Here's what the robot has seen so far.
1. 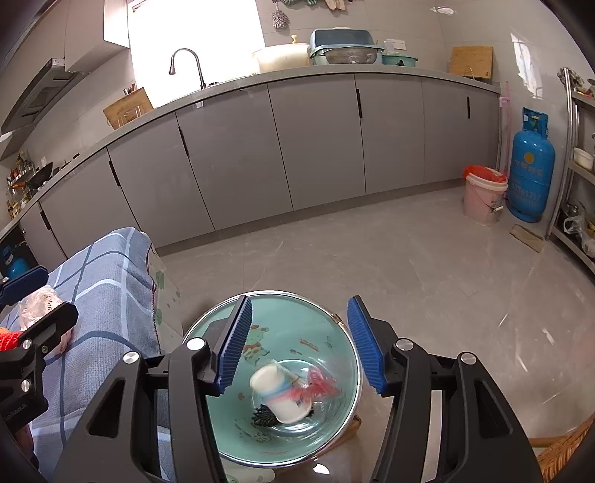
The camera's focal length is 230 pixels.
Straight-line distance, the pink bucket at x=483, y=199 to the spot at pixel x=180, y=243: 1.640m.
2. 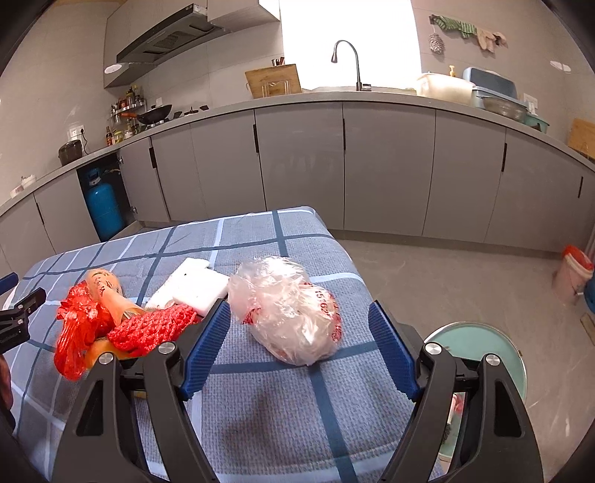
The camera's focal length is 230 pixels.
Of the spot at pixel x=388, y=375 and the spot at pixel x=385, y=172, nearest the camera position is the spot at pixel x=388, y=375.
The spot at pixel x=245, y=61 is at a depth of 1.277m.
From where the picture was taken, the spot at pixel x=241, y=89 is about 1.410m away.
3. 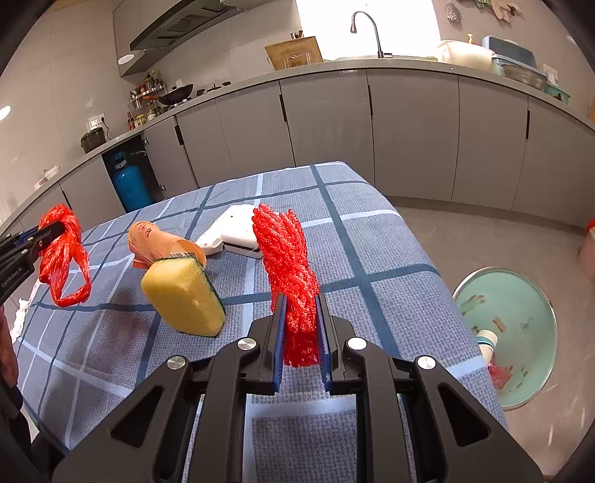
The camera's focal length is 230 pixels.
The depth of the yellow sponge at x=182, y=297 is 0.146m.
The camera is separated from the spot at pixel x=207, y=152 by 1.355m.
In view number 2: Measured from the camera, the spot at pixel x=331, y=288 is 0.259m away.
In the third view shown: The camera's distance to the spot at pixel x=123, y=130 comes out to 1.573m.
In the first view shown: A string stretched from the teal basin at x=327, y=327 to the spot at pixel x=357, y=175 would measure 1.021m.
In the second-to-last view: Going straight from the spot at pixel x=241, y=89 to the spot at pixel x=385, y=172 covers 1.258m.
